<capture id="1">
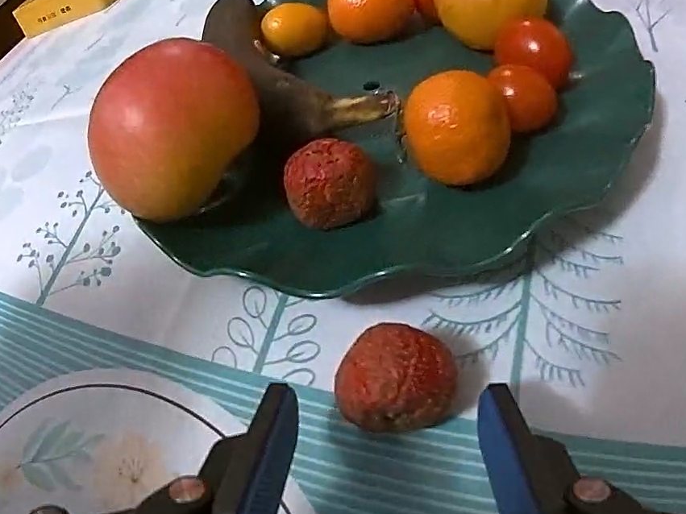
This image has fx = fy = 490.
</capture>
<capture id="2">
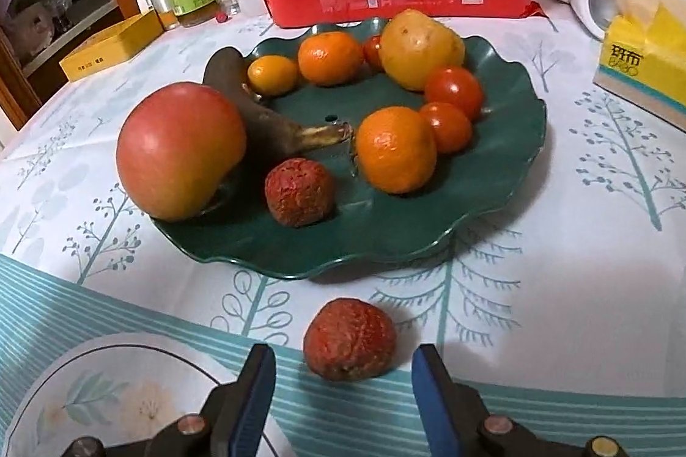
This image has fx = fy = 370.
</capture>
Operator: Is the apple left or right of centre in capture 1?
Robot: Left.
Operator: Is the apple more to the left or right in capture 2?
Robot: Left.
